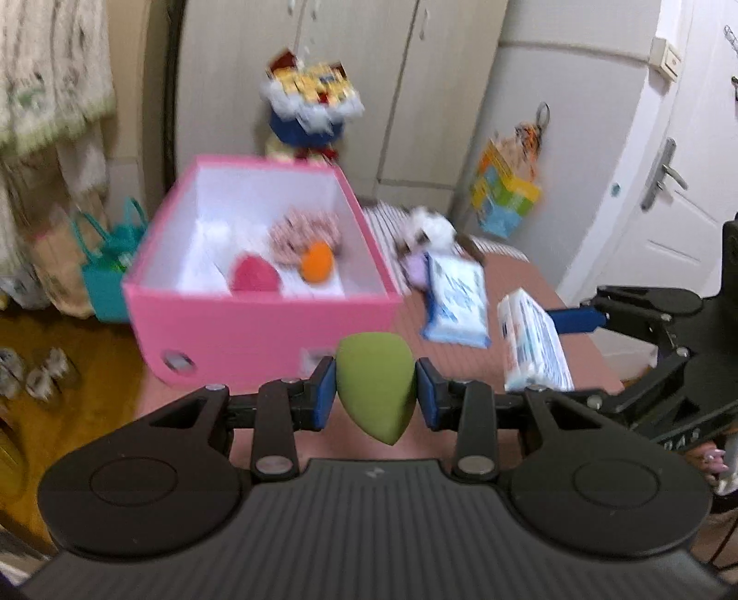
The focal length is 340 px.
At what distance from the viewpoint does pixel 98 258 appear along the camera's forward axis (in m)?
0.793

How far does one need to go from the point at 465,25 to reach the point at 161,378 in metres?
1.262

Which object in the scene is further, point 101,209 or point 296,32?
point 101,209

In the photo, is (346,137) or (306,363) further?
(346,137)

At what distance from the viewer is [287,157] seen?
84.7 centimetres

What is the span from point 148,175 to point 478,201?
1160 mm

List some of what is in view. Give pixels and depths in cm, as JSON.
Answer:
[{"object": "pink box", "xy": [258, 333], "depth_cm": 23.4}, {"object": "green sponge", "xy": [376, 386], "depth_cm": 13.7}]

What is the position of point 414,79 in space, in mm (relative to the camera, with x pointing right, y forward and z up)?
(139, 988, 680)

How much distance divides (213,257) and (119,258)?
2.405 feet

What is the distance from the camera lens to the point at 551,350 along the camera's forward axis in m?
0.163

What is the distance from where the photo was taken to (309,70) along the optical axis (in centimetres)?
73.6

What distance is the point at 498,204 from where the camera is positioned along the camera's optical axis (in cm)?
90.0

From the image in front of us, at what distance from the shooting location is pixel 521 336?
0.170 meters

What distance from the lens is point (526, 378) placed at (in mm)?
147

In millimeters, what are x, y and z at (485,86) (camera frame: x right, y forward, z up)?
(413, 1065, 728)

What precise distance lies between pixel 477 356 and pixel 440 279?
0.335ft

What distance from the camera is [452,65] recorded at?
3.227ft

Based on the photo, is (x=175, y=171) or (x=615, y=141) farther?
(x=175, y=171)
